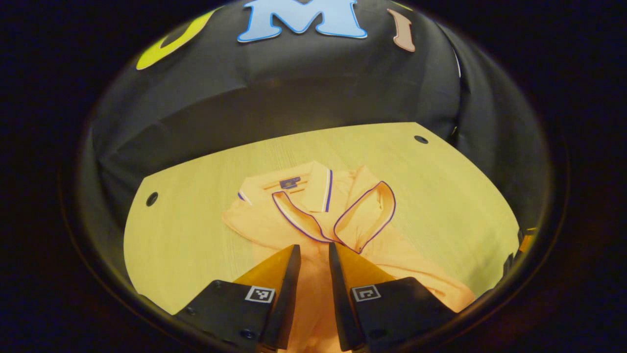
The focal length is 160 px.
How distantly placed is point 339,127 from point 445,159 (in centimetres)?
38.7

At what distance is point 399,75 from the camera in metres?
0.410

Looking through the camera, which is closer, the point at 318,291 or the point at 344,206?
the point at 318,291

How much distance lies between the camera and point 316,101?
0.436m

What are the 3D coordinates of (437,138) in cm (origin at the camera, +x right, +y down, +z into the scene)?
(50.4, -19.1, 46.7)

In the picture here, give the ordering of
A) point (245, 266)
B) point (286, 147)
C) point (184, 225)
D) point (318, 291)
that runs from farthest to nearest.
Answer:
point (286, 147)
point (184, 225)
point (245, 266)
point (318, 291)

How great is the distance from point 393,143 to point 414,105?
329 millimetres

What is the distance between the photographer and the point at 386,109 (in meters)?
0.508

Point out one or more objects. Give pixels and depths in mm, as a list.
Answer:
- orange shirt (313,220): 243 mm
- pale wooden table (441,176): 310 mm
- collar (313,189): 306 mm

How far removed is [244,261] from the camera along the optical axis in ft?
0.653

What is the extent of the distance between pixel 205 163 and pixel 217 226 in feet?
0.860

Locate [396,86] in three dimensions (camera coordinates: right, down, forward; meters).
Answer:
(0.321, -0.412, 0.443)

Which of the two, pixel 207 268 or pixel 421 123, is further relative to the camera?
pixel 421 123

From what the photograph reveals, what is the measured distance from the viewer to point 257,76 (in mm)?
332

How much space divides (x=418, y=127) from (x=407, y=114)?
80 millimetres

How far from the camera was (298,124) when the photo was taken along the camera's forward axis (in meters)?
0.477

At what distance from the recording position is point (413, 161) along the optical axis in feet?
1.177

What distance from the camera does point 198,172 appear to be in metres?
0.368
